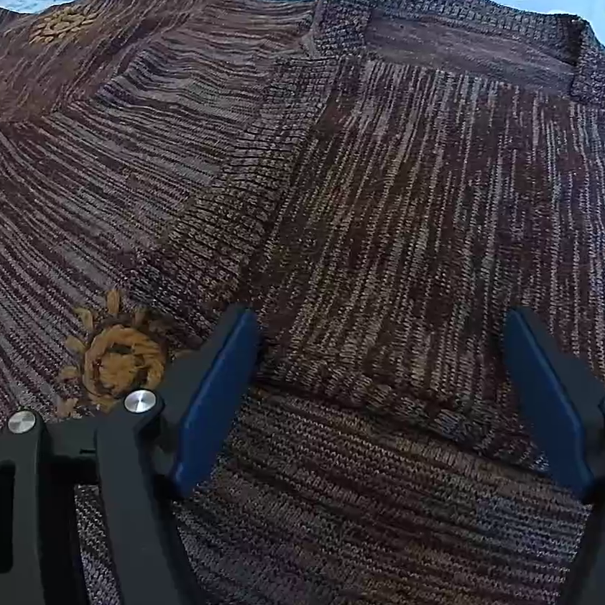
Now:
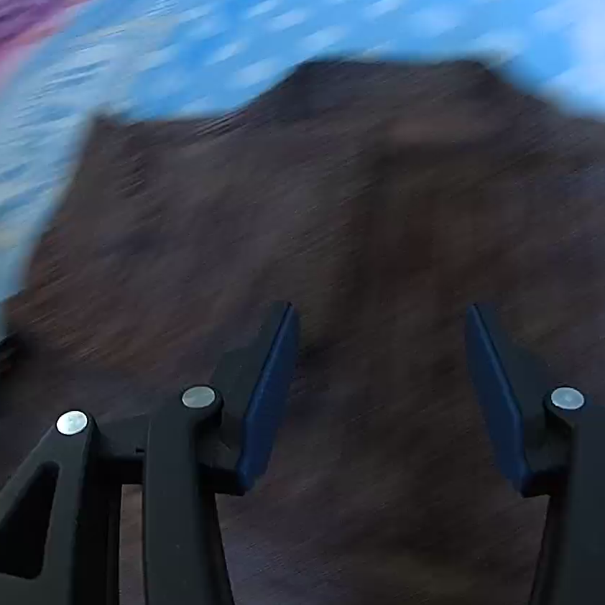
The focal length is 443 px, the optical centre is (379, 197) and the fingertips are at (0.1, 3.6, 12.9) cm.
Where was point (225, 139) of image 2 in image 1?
[293, 19]
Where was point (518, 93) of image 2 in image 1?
[601, 46]
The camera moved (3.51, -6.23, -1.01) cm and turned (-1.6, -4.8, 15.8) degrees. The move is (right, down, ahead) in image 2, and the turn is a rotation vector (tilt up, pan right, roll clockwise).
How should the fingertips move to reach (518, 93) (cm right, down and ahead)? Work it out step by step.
Match in image 1: (601, 46)
Lens distortion: too large to triangulate
Depth by eye ≈ 19.6 cm
Right of the camera ≈ 6.5 cm
Down from the camera ≈ -4.9 cm
From the fingertips = (right, down, depth) - fingertips = (6.5, -4.9, 19.6) - (0.1, 3.6, 12.9) = (6.4, -8.5, 6.7) cm
Between the fingers? no
